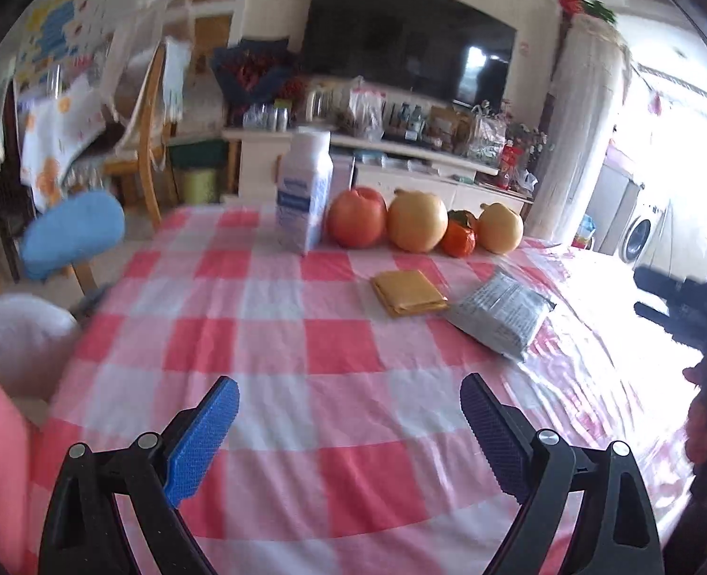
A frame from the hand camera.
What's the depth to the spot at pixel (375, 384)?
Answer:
19.6 cm.
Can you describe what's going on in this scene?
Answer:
An open gripper reaches over a table covered in a red and white checked cloth, with a white bottle, a row of fruit and two small packets on it. Behind the table is a home interior with a television above a cluttered cabinet, a wooden chair to the left and a washing machine to the right. Part of another dark gripper-like device shows at the right edge.
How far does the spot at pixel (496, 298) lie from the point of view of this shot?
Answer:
27.7 cm.
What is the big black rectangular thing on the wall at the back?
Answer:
It is a flat-screen television.
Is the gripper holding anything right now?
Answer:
No, its jaws are open and empty.
